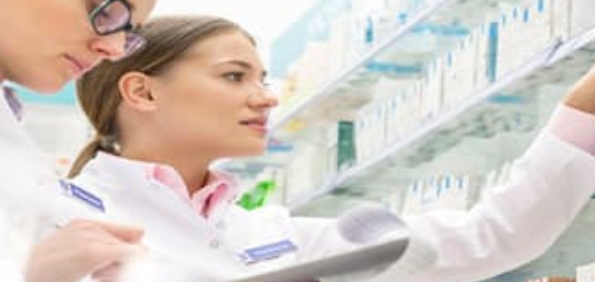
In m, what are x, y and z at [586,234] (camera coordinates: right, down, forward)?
(0.72, 0.23, 3.49)

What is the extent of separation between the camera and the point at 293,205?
5.36 metres

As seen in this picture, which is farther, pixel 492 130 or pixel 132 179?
pixel 492 130

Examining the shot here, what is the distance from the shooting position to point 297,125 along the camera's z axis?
5620 millimetres

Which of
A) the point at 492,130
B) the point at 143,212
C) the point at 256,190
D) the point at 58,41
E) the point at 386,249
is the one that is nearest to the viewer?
the point at 386,249

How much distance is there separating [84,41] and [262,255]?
85 centimetres

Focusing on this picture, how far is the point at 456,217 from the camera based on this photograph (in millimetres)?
2740

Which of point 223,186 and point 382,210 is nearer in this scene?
point 382,210

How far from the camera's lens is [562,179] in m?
2.66

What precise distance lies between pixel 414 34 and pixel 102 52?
109 inches

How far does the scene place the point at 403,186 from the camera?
4886mm

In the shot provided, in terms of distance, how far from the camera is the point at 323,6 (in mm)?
6157

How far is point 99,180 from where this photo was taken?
2.48 m

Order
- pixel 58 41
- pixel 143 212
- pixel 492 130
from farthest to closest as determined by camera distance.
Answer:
pixel 492 130, pixel 143 212, pixel 58 41

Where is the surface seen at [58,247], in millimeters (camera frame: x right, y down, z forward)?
(-254, 114, 1530)

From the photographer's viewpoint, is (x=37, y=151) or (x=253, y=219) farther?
(x=253, y=219)

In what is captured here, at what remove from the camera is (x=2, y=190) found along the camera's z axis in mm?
1697

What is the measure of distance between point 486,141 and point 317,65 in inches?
47.2

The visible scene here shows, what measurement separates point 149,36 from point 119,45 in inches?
37.5

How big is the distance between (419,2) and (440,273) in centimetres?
206

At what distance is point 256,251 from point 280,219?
0.67ft

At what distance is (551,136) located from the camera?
2683 mm

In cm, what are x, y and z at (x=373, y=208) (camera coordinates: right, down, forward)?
(9, 8, 167)
